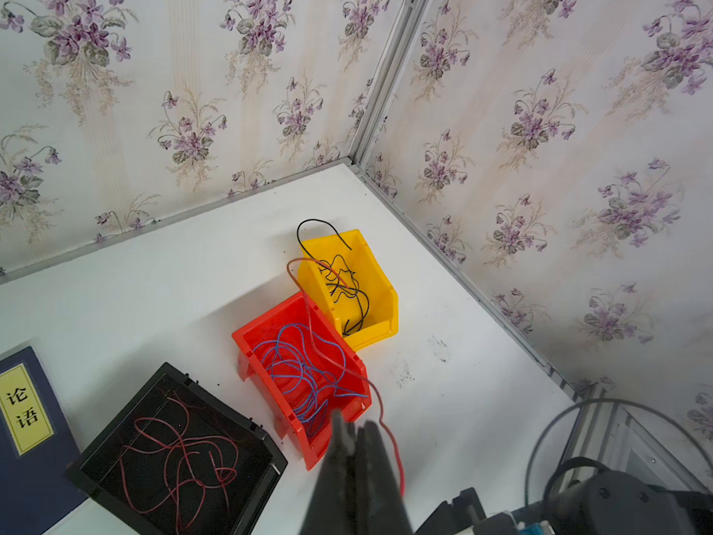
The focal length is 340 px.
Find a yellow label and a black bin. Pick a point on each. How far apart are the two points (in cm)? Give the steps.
Yellow label: at (25, 414), depth: about 37.6 cm
Black bin: at (224, 524), depth: about 38.5 cm
Offset in the image plane: about 24.8 cm
Depth offset = 38.5 - 37.6 = 0.9 cm
Straight-line distance = sqrt(offset in the image plane^2 + depth offset^2) = sqrt(24.8^2 + 0.9^2) = 24.8 cm
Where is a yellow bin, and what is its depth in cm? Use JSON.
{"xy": [343, 255], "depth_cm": 62.3}
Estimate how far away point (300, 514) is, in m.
0.417
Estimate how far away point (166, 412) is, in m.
0.426
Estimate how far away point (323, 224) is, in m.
0.713
